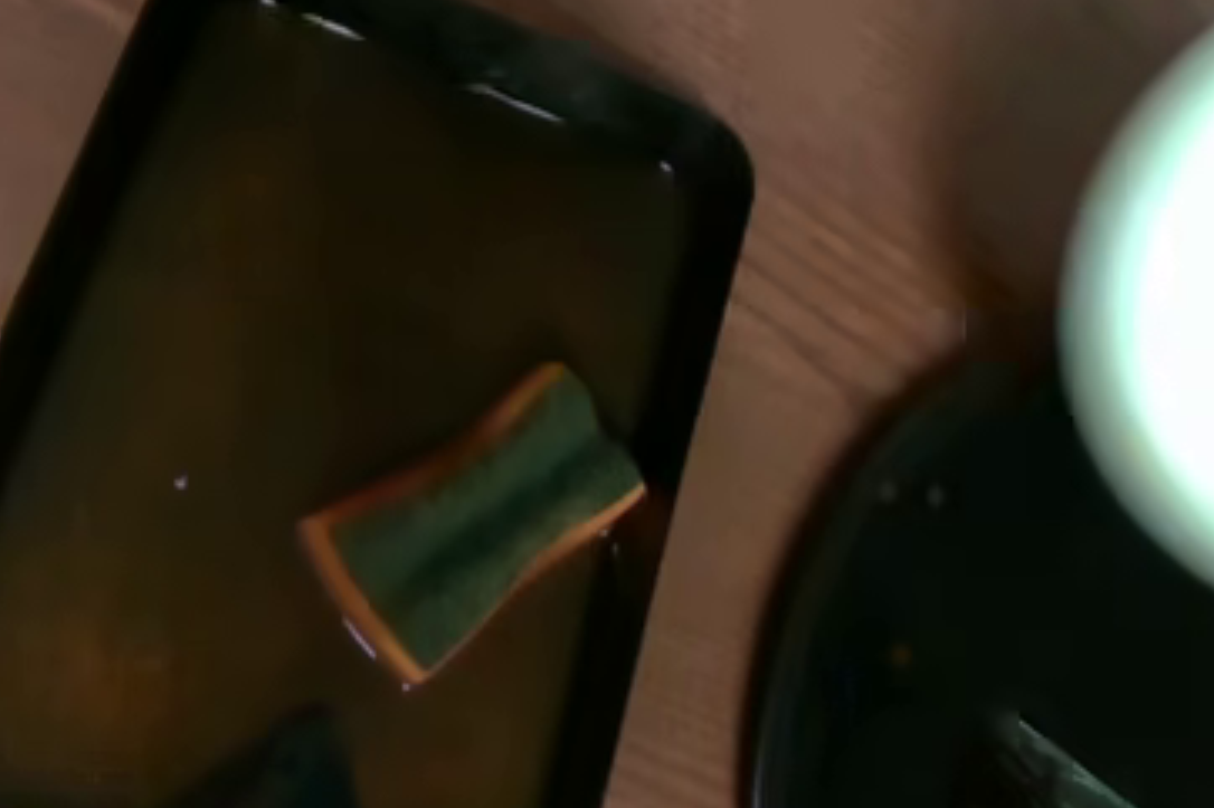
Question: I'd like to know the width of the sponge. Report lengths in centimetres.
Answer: roughly 4.8 cm

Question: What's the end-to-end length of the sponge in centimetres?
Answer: roughly 9.4 cm

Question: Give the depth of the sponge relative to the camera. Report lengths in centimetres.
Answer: roughly 31.9 cm

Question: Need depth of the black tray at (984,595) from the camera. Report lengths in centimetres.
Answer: roughly 40.8 cm

